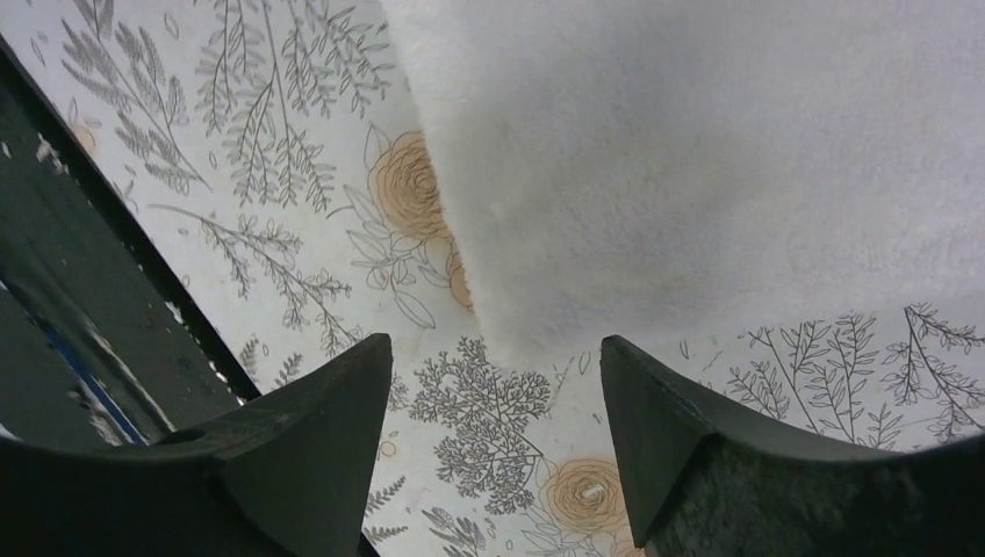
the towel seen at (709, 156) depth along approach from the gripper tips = 5.3 centimetres
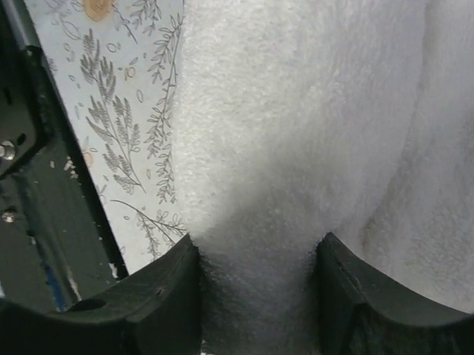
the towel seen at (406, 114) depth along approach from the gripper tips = 2.9 centimetres
